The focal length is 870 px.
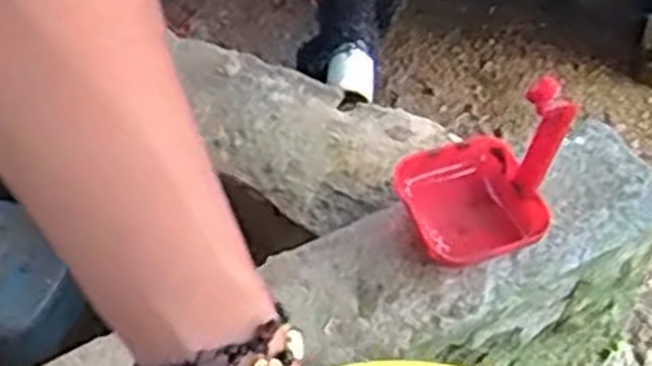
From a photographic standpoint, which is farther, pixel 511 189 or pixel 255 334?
pixel 511 189

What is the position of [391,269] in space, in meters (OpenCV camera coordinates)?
(0.032, 0.043, 0.428)

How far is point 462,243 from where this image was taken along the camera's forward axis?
1.406 feet

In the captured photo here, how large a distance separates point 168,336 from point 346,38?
1.266 feet

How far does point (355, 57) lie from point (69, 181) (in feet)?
1.229

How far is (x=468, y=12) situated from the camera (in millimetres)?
877

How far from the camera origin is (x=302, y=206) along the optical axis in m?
0.536

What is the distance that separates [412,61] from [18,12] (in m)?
0.620

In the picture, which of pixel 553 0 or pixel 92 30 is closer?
pixel 92 30

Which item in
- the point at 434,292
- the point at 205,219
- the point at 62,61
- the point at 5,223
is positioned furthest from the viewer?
the point at 5,223

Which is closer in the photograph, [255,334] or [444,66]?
[255,334]

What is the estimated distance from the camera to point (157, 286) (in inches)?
10.83

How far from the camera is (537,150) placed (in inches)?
16.48

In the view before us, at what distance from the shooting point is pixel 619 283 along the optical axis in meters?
0.501

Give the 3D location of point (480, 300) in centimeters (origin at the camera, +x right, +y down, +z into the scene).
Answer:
(7.5, 5.7, 42.4)

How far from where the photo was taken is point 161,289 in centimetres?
27.5

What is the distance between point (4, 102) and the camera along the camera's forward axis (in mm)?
246

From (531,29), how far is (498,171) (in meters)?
0.439

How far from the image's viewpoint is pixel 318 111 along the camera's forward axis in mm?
576

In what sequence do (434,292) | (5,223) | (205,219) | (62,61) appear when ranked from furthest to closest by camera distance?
(5,223), (434,292), (205,219), (62,61)

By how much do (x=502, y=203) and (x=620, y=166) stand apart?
0.068m

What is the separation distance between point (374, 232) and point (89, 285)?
187 mm

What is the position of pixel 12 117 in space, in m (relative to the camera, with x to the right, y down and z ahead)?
(-0.091, -0.019, 0.249)
